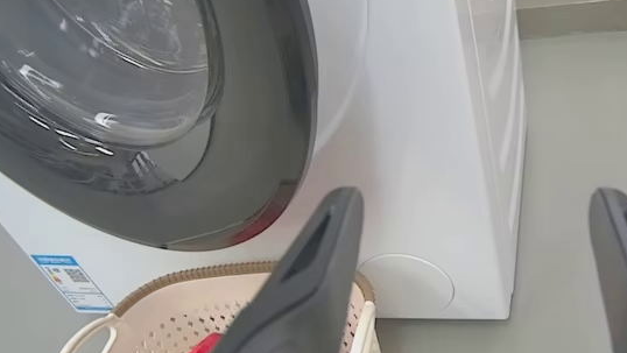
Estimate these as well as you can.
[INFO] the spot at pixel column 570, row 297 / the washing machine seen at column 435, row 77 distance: 13 inches
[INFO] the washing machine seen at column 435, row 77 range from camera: 17 inches
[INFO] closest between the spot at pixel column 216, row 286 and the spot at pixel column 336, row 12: the spot at pixel column 336, row 12
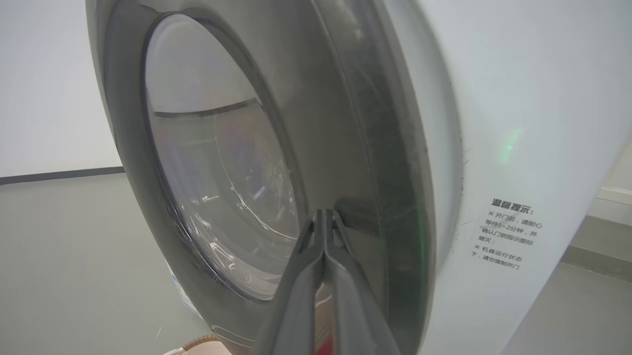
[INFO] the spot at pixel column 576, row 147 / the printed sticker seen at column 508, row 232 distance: 2 inches
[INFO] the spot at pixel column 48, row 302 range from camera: 25 inches
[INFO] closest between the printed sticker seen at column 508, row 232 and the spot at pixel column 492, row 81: the spot at pixel column 492, row 81
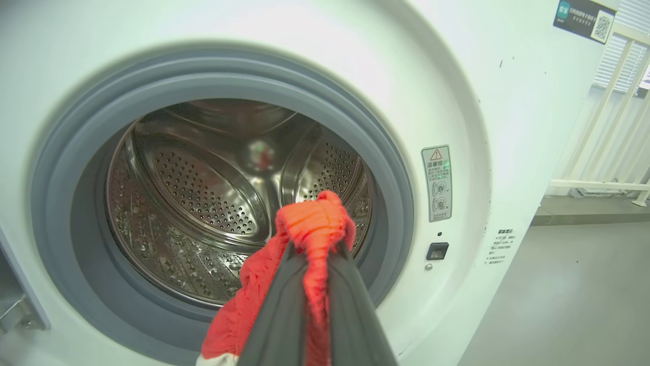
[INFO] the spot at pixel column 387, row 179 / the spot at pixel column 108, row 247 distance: 11 inches
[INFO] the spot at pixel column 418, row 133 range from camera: 8 inches
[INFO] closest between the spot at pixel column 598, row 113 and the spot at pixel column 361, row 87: the spot at pixel column 361, row 87
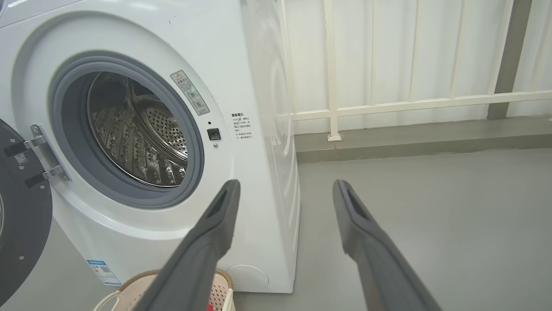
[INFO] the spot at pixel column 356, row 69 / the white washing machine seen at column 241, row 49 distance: 39 inches
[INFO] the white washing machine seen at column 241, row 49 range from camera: 14 inches
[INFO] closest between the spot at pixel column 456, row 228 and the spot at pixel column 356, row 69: the spot at pixel column 456, row 228
